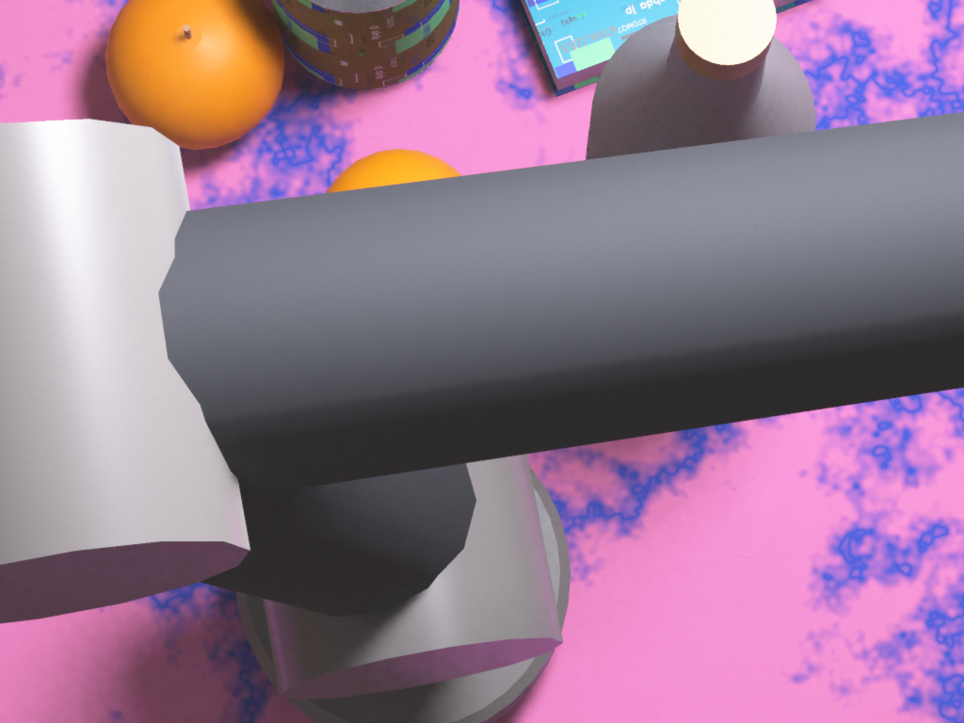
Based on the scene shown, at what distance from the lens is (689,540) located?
1.327 m

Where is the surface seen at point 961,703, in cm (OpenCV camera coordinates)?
(18.2, 13.0, 131.4)

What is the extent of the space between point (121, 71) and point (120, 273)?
50.3 centimetres

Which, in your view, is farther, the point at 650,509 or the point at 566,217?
the point at 650,509

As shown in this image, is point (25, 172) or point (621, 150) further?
point (621, 150)

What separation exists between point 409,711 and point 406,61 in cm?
25.1

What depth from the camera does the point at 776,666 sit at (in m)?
1.317

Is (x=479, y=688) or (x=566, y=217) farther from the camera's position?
(x=479, y=688)

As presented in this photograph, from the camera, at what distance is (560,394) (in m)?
0.858

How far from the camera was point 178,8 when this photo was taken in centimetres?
130.5

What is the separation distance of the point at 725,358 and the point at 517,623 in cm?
27.1

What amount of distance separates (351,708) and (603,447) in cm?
14.5

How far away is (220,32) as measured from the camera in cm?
130.3

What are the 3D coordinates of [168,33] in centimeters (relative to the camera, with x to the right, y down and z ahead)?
(-11.8, -12.3, 130.2)

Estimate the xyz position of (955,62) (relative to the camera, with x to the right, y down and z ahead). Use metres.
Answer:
(0.187, -0.118, 1.365)

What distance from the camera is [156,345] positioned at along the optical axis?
0.821m

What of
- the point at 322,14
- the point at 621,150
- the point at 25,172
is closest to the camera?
the point at 25,172

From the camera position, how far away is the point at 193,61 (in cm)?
130.0

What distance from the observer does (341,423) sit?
842mm

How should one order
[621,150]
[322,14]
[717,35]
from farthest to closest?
[322,14], [621,150], [717,35]

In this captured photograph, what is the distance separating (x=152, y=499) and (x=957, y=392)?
0.594 metres

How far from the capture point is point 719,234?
0.865 metres

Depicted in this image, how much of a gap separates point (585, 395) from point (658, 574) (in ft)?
1.545
